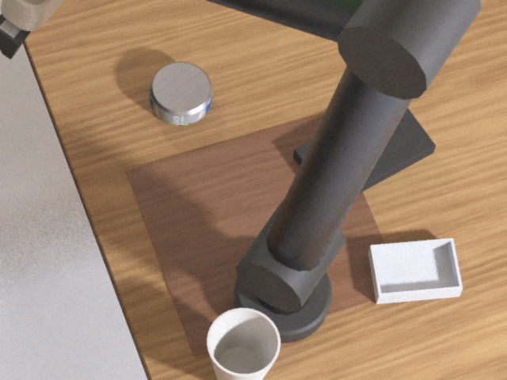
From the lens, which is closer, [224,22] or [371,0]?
[371,0]

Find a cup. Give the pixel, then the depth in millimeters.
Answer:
[242, 344], 2272 millimeters

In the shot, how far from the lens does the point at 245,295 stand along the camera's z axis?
89.44 inches

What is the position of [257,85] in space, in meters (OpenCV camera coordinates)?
(0.006, -0.145, 2.456)

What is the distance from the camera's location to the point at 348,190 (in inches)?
75.31

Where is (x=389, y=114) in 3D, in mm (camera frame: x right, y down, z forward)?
(133, -74, 1739)

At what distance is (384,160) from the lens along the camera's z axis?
238.7 centimetres

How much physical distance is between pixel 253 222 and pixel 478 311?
31.6 centimetres

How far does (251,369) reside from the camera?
89.10 inches

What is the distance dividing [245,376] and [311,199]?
312 mm

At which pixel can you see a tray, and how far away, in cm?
(414, 271), 233.8 cm

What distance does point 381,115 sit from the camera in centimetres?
173.8

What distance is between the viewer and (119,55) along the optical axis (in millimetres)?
2463

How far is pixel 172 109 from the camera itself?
2.390m

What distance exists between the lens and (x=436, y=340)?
230.2 centimetres

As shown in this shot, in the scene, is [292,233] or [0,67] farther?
[0,67]

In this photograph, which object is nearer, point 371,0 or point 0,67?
point 371,0

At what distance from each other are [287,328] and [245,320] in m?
0.064

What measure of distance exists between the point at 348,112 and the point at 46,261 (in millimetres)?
1518
